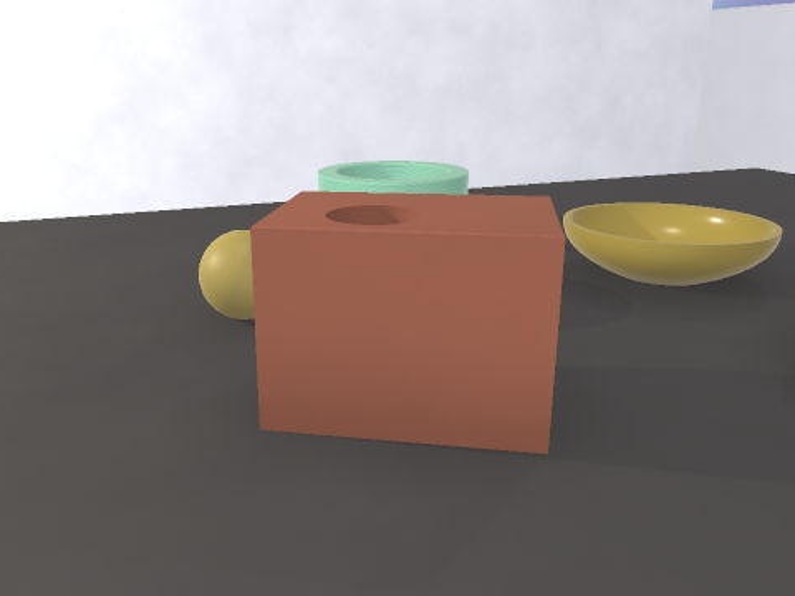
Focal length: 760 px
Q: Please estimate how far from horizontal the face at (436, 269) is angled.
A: ~90°
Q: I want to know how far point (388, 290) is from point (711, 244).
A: ~22 cm
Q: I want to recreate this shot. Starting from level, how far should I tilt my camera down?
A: ~18°
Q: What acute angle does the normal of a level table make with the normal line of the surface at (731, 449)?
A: ~0°
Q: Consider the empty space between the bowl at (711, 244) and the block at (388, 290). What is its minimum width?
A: ~12 cm
